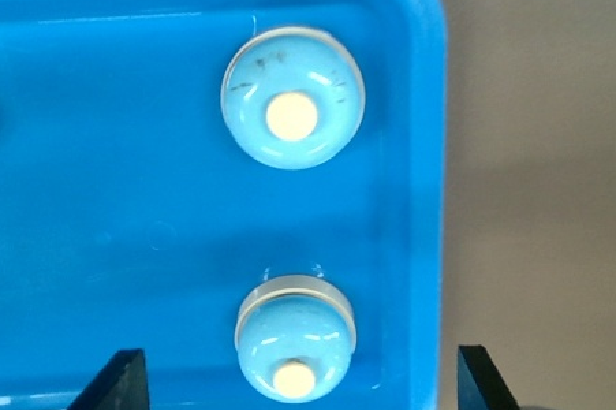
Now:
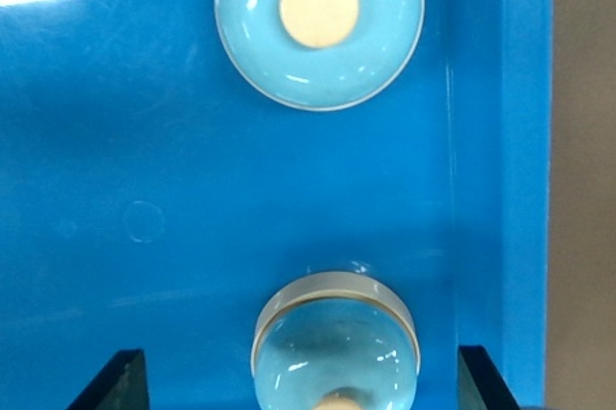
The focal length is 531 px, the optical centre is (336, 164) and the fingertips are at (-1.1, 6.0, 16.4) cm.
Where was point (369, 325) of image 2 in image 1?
[319, 314]
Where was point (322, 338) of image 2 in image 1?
[286, 322]
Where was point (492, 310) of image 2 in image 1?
[403, 303]
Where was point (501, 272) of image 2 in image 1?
[408, 278]
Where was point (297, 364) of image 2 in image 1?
[267, 340]
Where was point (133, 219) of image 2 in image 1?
[153, 233]
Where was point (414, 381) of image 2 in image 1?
[350, 353]
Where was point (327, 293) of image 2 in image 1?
[290, 291]
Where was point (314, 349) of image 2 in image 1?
[280, 330]
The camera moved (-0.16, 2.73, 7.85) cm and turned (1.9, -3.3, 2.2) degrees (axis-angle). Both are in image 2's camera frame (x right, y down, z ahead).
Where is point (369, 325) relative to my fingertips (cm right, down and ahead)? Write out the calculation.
Match in image 1: (319, 314)
Lens distortion: small
Corrected for the turn = (319, 314) rotated by (-1.9, 3.3, -2.2) degrees = (356, 333)
Disparity in x = 356 − 369 = -13 px
Pixels from centre = 356 − 336 = 20 px
Depth = (focal length × move right − pixels from centre × move ahead) / disparity = (531 × (-0.16) − 20 × 7.85) / (-13) = (-84.96 − 157) / (-13) = -241.96 / (-13) = 18.6 cm
Right of the camera = (x − centre x) × depth / focal length = (369 − 336) × 18.6 / 531 = 1.2 cm
Down from the camera = (y − centre y) × depth / focal length = (325 − 164) × 18.6 / 531 = 5.6 cm
Offset = (right, down, depth) − fingertips = (1.2, 5.6, 18.6) − (-1.1, 6.0, 16.4) = (2.3, -0.4, 2.2) cm
Between the fingers? no
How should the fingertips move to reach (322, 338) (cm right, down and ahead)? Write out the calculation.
Match in image 1: (286, 322)
Lens distortion: small
Corrected for the turn = (286, 322) rotated by (-1.9, 3.3, -2.2) degrees = (323, 342)
Disparity in y = 342 − 338 = 4 px, too small to triangulate
Estimated depth ≈ 17.5 cm
Right of the camera = (x − centre x) × depth / focal length = (322 − 336) × 17.5 / 531 = -0.5 cm
Down from the camera = (y − centre y) × depth / focal length = (338 − 164) × 17.5 / 531 = 5.7 cm
Offset = (right, down, depth) − fingertips = (-0.5, 5.7, 17.5) − (-1.1, 6.0, 16.4) = (0.6, -0.3, 1.1) cm
Between the fingers? maybe
